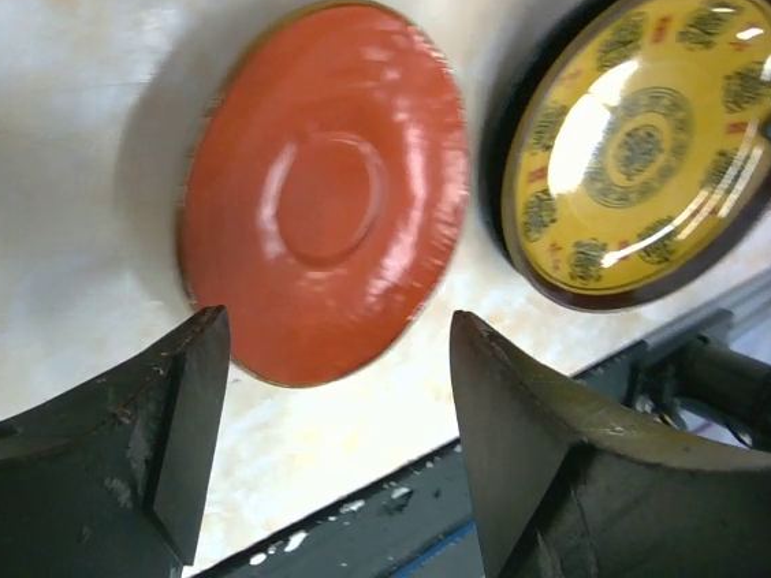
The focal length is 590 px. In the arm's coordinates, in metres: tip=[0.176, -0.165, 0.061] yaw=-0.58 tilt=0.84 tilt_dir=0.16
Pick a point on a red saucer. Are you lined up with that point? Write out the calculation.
Red saucer: pixel (327, 194)
Spot straight below the gripper: (257, 283)
Offset right in the picture ~ 0.029 m
Offset up in the picture ~ 0.021 m
Picture right, in the arm's axes = (cos(yaw), sin(yaw)) = (cos(-0.58), sin(-0.58)) = (0.836, -0.548)
Picture up, in the arm's axes = (-sin(yaw), cos(yaw)) = (0.548, 0.836)
Move = offset right * picture right + offset up * picture up = 0.029 * (0.836, -0.548) + 0.021 * (0.548, 0.836) = (0.036, 0.002) m
New position = tip + move = (0.176, -0.165) + (0.036, 0.002) = (0.212, -0.163) m
Length of the move = sqrt(0.036**2 + 0.002**2) = 0.036 m
Lined up (within 0.02 m)? 0.036 >= 0.02, so no
